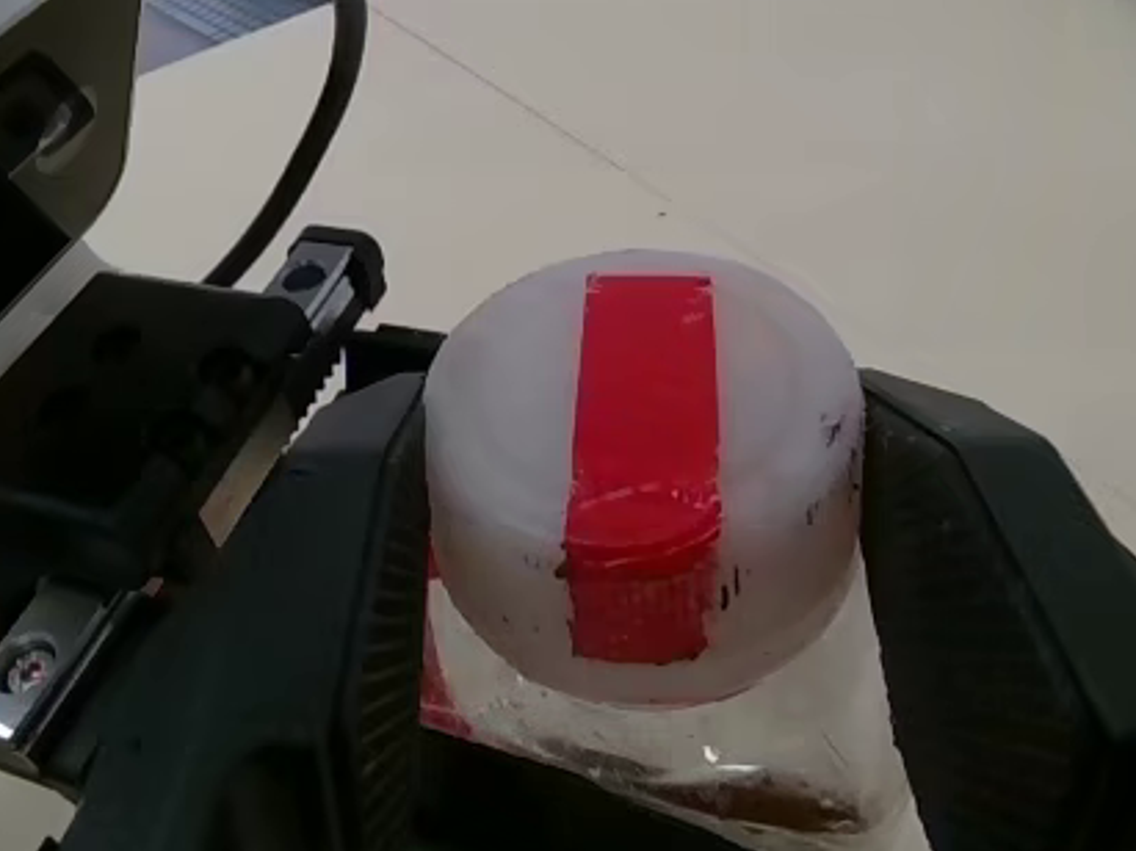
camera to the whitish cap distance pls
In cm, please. 8.4 centimeters
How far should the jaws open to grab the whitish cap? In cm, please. 3.4 centimeters
